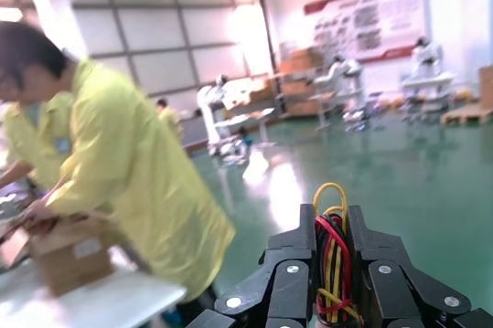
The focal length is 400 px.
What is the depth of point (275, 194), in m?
4.26
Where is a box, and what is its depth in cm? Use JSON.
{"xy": [70, 256], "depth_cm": 159.9}
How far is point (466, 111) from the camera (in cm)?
635.9
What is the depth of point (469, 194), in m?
3.43
